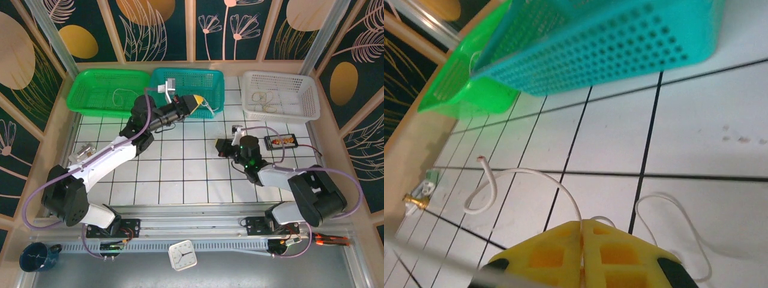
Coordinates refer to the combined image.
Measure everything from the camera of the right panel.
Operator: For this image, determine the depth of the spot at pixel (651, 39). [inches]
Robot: 7.8 in
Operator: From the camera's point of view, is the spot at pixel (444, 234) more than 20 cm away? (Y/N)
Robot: Y
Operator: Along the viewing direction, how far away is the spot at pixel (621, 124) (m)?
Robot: 0.253 m
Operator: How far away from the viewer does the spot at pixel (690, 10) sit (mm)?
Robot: 163 mm
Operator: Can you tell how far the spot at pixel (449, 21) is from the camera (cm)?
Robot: 69.2 cm
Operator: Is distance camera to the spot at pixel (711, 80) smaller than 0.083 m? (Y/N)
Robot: N
